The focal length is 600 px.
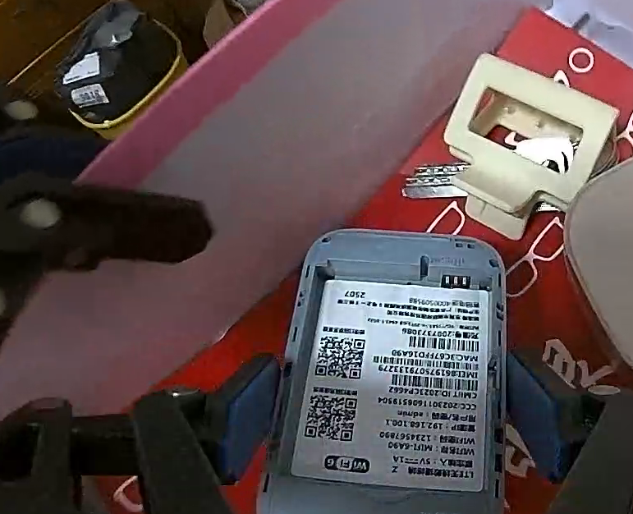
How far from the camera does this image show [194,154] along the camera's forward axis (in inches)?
6.43

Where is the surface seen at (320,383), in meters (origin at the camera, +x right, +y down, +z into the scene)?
(0.001, 0.031, 0.147)

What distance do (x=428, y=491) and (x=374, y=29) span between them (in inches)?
5.12

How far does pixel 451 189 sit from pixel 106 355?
0.439 feet

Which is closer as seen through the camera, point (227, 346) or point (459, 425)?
point (459, 425)

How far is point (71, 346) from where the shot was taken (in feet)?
0.57

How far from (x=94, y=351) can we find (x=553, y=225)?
0.524ft

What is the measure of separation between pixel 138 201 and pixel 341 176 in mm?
90

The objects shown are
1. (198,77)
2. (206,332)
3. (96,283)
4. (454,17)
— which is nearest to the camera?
(198,77)

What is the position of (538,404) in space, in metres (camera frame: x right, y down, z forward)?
(0.042, 0.029, 0.110)

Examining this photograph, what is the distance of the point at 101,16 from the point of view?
36.68 inches

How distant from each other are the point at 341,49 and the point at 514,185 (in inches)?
2.78

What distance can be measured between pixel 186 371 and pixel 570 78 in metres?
0.18

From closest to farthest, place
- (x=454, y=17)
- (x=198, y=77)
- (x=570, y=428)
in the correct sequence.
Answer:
1. (x=570, y=428)
2. (x=198, y=77)
3. (x=454, y=17)

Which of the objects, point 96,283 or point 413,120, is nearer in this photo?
point 96,283

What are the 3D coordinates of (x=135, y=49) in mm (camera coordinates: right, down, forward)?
(-287, -315, 883)

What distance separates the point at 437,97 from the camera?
0.714 ft

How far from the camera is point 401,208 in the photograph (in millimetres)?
225

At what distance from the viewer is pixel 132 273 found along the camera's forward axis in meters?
0.18

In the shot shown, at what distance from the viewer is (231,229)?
0.634 ft

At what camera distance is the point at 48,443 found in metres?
0.08

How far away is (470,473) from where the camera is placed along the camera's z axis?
5.08 inches

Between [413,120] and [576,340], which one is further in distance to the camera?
[413,120]
